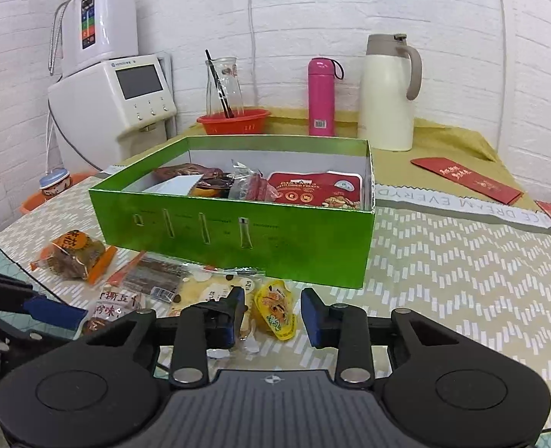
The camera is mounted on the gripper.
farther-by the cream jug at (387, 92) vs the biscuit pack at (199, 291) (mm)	312
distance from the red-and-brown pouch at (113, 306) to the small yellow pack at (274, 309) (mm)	109
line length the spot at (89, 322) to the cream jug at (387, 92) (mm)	606
